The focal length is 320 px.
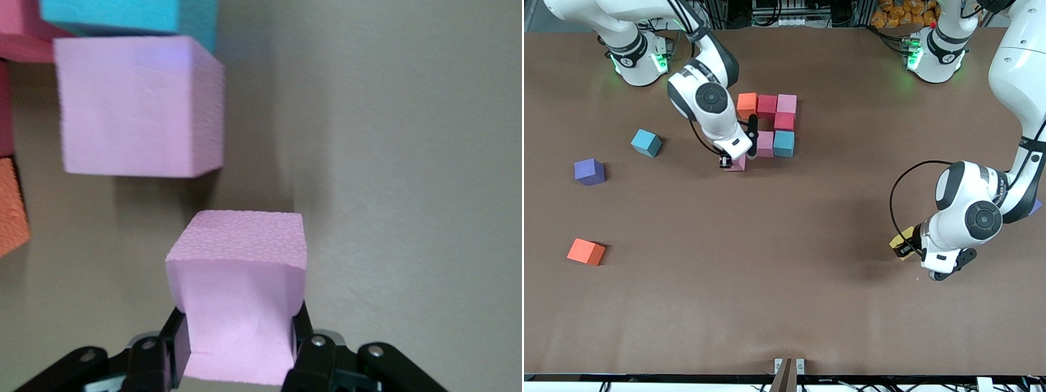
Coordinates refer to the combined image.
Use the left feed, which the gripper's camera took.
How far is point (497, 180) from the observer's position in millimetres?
185

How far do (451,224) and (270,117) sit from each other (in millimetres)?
129

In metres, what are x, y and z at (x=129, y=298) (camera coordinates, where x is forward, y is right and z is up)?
(0.225, -0.095, -0.072)

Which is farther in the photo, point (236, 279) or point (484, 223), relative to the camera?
point (484, 223)

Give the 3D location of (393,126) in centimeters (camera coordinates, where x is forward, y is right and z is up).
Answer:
(18.5, 7.7, 4.2)

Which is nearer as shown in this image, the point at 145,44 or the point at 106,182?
the point at 145,44

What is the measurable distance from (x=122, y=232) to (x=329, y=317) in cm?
15.2

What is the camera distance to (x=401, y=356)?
10.4cm

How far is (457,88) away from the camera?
178 mm

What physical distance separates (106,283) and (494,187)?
26.1 centimetres

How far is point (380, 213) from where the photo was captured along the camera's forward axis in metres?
0.195

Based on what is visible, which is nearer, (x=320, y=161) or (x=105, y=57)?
(x=105, y=57)

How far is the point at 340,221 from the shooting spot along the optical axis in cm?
19.9

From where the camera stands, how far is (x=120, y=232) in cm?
21.5

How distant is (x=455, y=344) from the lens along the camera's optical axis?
0.207 metres

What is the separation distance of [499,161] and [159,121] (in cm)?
19.0

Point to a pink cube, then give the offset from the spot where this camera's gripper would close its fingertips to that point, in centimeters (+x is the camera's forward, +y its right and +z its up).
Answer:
(237,303), offset (-2.5, 0.0, 1.3)

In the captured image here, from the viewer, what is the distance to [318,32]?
0.179 metres
